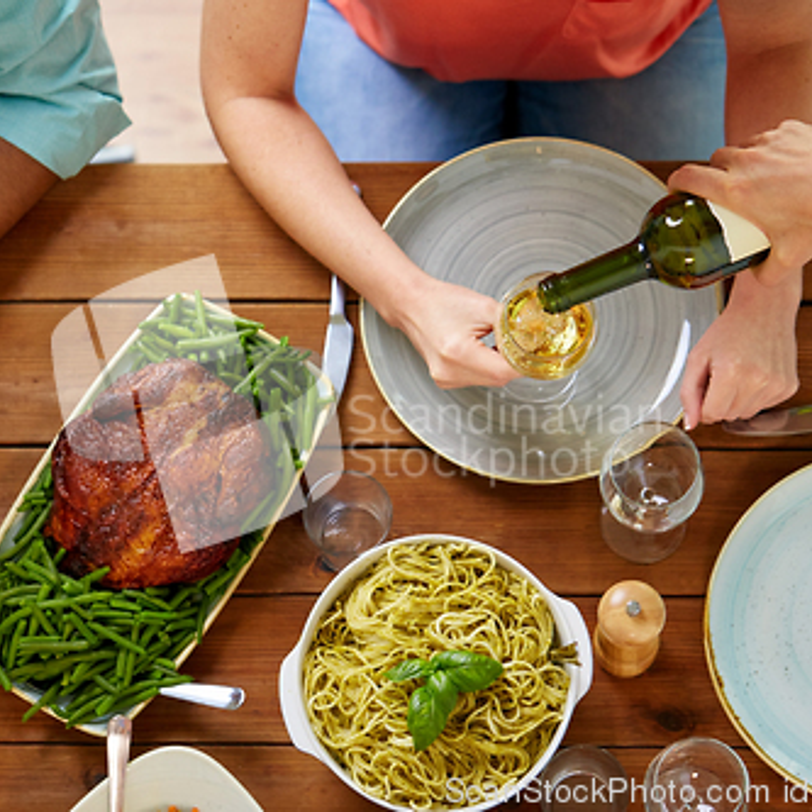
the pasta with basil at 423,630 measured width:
0.193 m
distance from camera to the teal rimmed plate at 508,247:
0.993 m
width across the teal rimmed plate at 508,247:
0.274 m
